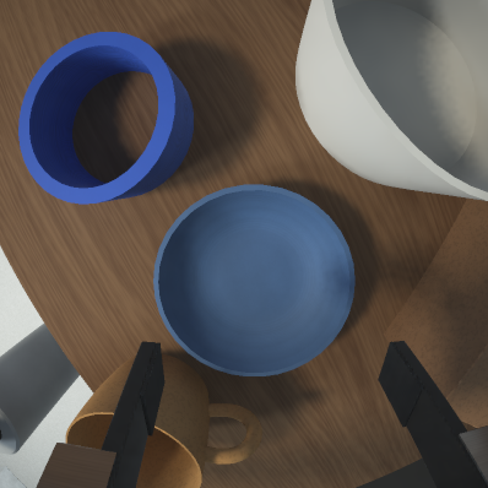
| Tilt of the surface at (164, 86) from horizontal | 1 deg |
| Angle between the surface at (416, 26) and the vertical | 90 deg |
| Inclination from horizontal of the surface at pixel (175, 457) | 85 deg |
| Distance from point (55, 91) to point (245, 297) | 173 millimetres |
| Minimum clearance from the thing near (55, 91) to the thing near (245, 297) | 24 millimetres |
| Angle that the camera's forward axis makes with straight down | 11 deg |
